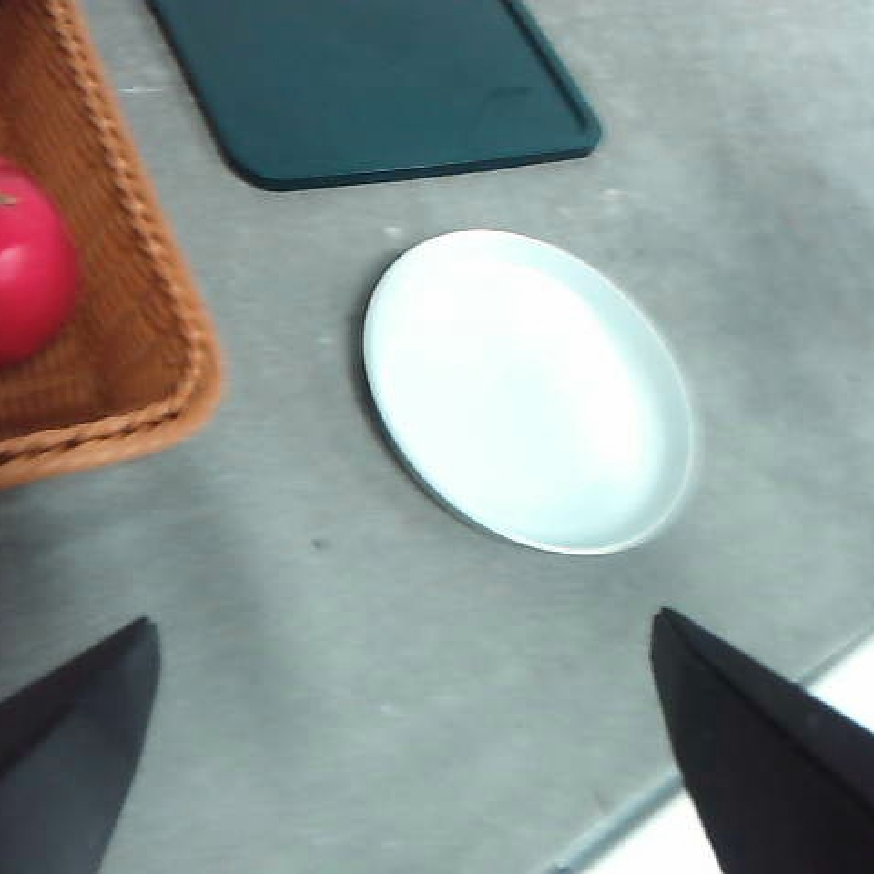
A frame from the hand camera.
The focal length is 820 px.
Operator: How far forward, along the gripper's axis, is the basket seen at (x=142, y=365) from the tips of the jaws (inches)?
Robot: roughly 7.9in
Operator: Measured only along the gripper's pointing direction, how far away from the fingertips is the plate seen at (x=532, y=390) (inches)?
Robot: roughly 12.3in
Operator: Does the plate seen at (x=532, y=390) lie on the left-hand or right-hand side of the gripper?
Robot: right
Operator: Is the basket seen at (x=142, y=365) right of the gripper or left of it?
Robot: left
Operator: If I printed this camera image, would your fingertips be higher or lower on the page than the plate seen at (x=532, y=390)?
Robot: lower
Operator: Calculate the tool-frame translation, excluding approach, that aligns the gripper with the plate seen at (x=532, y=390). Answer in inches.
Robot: 2.5in right / 2.3in down
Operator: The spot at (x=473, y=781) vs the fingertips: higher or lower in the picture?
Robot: lower
